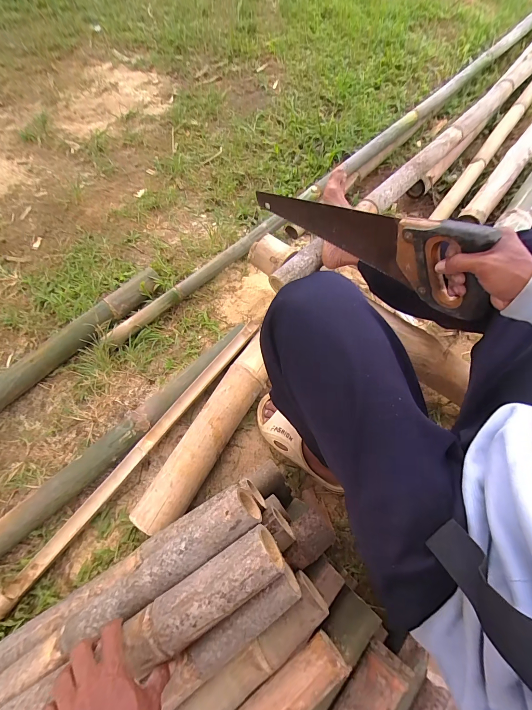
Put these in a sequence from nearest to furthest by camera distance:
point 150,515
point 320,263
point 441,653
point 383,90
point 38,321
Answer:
point 441,653 < point 150,515 < point 320,263 < point 38,321 < point 383,90

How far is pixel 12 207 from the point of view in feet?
3.338

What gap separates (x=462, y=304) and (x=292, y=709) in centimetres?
55.8

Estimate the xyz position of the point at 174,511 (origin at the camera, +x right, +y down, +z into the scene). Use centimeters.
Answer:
(-16.5, 28.0, 53.6)

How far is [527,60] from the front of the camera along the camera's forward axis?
3.545 ft

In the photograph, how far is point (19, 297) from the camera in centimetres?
83.5

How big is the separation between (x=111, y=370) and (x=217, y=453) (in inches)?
13.85

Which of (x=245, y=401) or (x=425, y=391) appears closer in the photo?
(x=245, y=401)

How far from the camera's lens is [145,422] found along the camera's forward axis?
2.130 feet

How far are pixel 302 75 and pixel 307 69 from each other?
0.126ft

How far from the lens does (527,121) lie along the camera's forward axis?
1025 millimetres

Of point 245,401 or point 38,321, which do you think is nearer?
point 245,401

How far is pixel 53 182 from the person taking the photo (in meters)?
1.125

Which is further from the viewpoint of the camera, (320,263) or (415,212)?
(415,212)

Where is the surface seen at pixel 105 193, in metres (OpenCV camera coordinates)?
(-0.599, -0.603, 1.114)

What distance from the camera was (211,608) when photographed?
0.358m

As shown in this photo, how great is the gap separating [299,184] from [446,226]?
2.881 feet

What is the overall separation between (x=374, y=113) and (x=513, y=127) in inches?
18.66

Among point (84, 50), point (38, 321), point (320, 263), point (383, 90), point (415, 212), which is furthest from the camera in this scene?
point (84, 50)

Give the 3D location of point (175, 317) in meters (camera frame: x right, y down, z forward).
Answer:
(-0.252, -0.105, 0.835)

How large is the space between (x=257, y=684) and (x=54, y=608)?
325 mm

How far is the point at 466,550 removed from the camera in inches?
9.87

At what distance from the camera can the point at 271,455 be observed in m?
0.671
